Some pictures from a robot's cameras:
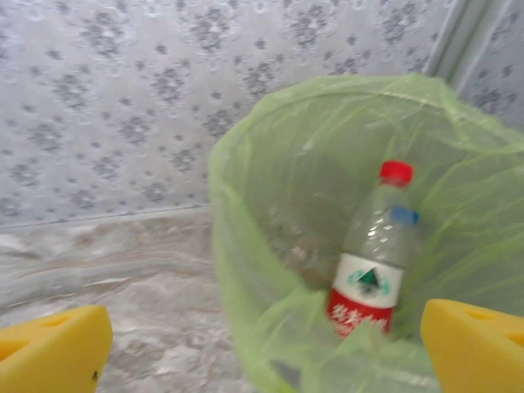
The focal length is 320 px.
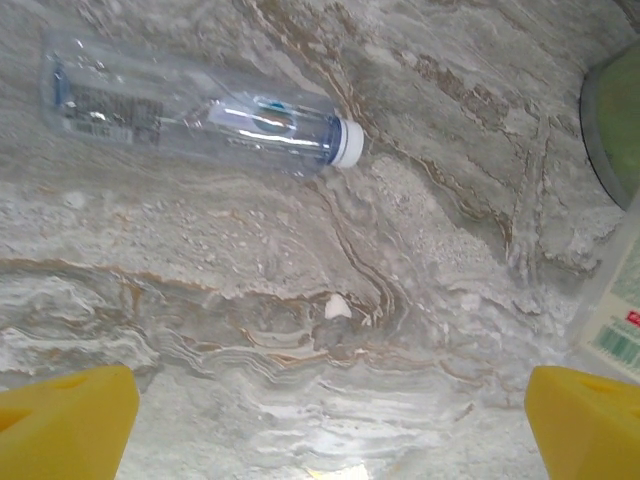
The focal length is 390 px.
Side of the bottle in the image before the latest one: right.
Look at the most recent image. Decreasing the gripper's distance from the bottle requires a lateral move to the left.
